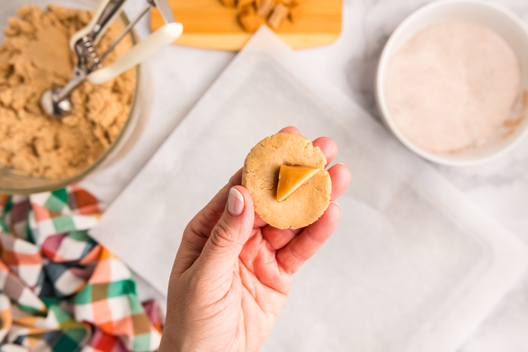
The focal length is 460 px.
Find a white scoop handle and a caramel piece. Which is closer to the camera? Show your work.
White scoop handle: pixel (138, 53), depth ≈ 36.1 cm
Caramel piece: pixel (293, 179), depth ≈ 32.0 cm
Depths: 32.0 < 36.1
Closer to the camera: caramel piece
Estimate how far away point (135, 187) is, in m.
0.493
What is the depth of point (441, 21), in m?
0.484
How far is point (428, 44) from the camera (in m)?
0.484
